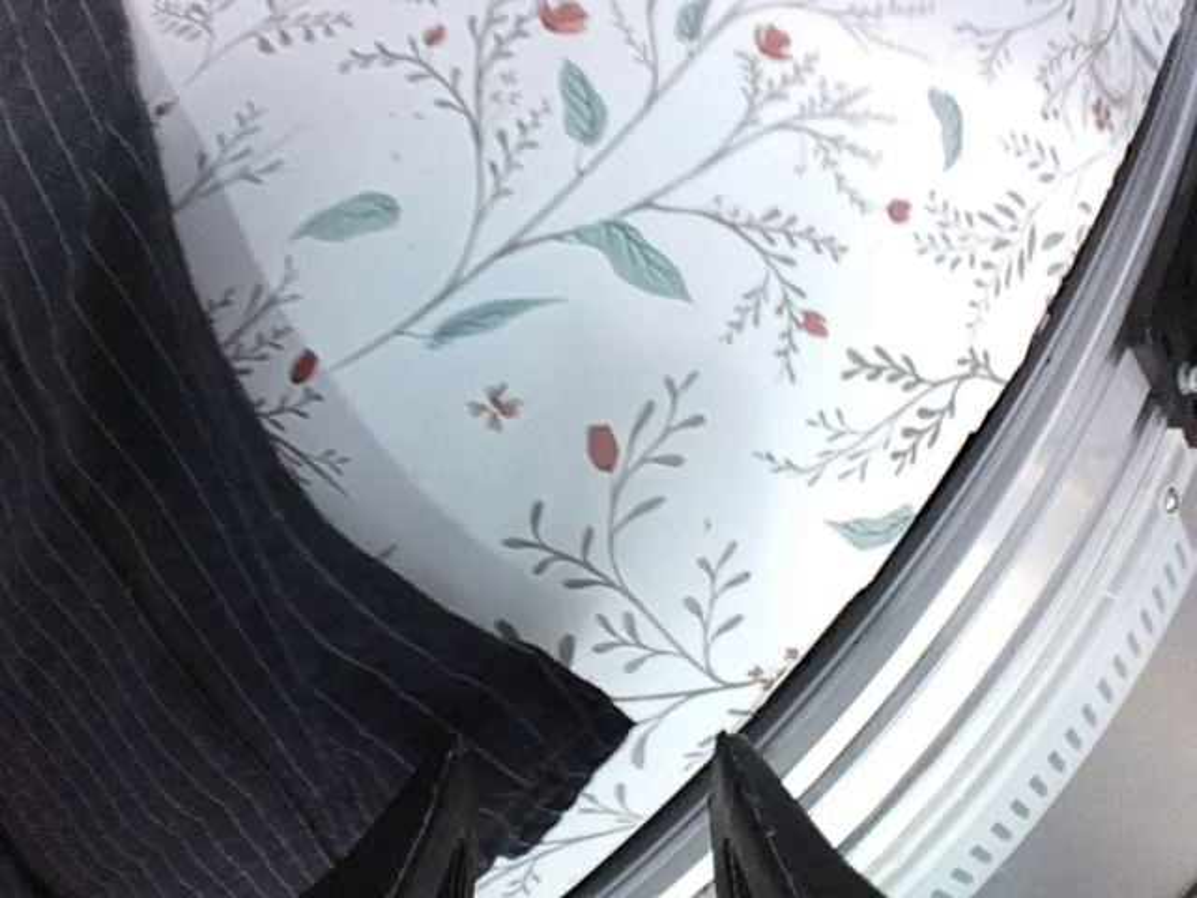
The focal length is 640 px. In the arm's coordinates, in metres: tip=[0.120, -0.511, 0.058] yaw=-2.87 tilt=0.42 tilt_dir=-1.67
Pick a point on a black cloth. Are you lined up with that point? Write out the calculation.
Black cloth: pixel (227, 687)
Going straight down, the gripper lands at: (573, 696)
Error right in the picture ≈ -0.082 m
Error up in the picture ≈ -0.008 m
Picture right, in the arm's axes = (cos(yaw), sin(yaw)) = (cos(-2.87), sin(-2.87)) = (-0.963, -0.268)
Picture up, in the arm's axes = (-sin(yaw), cos(yaw)) = (0.268, -0.963)
Move = error right × picture right + error up × picture up = -0.082 × (-0.963, -0.268) + (-0.008) × (0.268, -0.963) = (0.077, 0.030) m
New position = tip + move = (0.120, -0.511) + (0.077, 0.030) = (0.197, -0.481) m
Length of the move = √(0.077² + 0.030²) = 0.083 m
Lined up (within 0.02 m)? 0.083 ≥ 0.02, so no
